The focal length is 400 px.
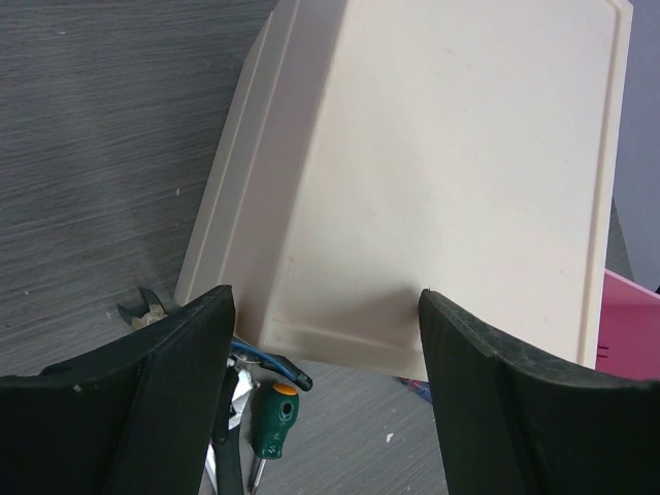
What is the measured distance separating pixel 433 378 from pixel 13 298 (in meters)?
0.30

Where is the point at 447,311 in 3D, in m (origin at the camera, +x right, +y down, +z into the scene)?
(0.034, 0.018, 0.116)

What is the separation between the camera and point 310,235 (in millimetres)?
131

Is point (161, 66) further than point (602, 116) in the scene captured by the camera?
Yes

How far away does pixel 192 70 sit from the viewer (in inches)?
13.77

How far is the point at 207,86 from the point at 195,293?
0.663 feet

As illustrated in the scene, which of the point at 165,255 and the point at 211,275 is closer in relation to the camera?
the point at 211,275

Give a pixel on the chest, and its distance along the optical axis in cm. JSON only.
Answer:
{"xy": [443, 175], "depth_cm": 15.9}

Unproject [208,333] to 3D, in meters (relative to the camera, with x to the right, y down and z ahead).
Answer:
(-0.035, 0.025, 0.117)

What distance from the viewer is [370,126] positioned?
0.14 meters

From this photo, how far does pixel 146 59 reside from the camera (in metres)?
0.33

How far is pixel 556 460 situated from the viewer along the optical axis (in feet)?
0.20

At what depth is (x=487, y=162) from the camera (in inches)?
6.75

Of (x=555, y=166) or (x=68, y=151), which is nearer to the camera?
(x=555, y=166)

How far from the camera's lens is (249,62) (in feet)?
1.08

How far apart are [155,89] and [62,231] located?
137 mm

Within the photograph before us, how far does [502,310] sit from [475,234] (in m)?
0.04

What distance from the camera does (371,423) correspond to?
41.2 centimetres
